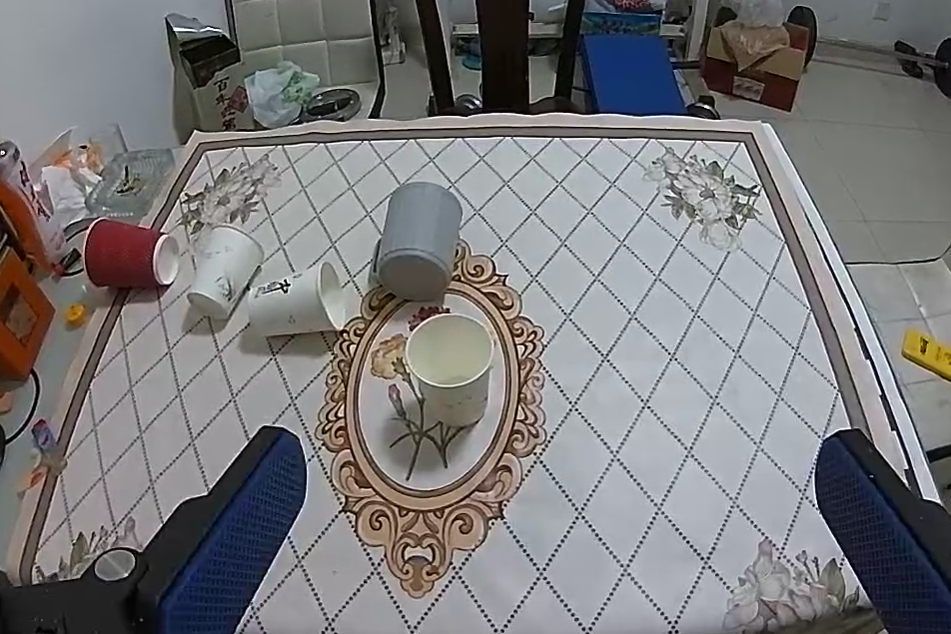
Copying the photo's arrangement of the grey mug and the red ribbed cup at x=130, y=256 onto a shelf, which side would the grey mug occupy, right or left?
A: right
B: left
A: right
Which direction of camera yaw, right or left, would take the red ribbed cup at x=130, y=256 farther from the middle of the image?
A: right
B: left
A: right
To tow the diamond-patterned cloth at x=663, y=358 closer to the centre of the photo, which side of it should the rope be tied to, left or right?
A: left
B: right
A: left
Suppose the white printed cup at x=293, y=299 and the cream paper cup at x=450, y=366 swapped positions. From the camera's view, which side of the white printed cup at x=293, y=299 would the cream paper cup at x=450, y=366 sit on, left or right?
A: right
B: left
B: left
